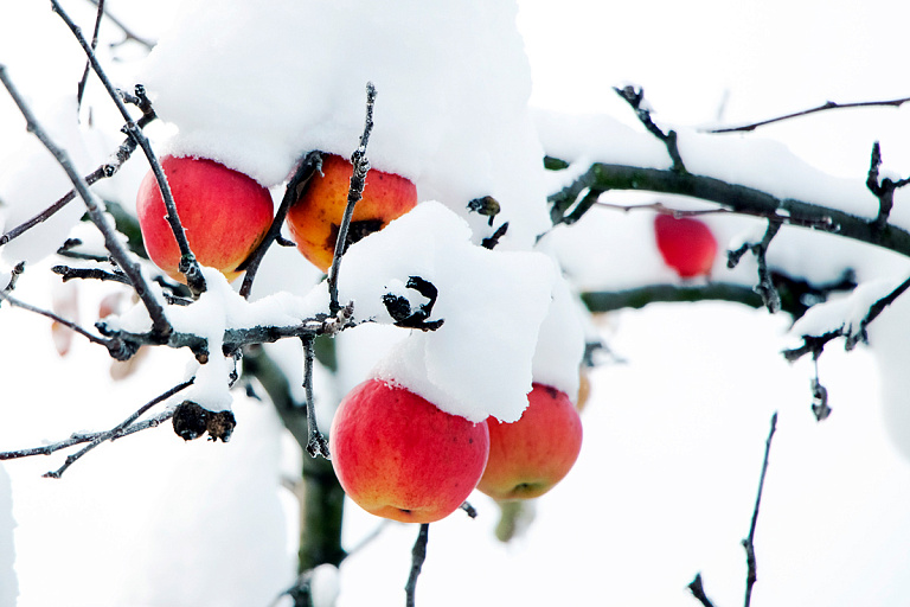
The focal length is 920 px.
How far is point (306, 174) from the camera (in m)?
0.426
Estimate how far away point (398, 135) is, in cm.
43.2
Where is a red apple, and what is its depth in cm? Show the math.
Pixel: (404, 453)
Endpoints: (332, 421), (475, 485)
Size in pixels = √((475 - 332)² + (485 - 421)²) = 157 px
Real size ≈ 7.2 cm
Distance from the camera = focal length × real size / size in pixels = 920 × 7.2 / 157 = 42.2 cm
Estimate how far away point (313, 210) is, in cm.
42.9
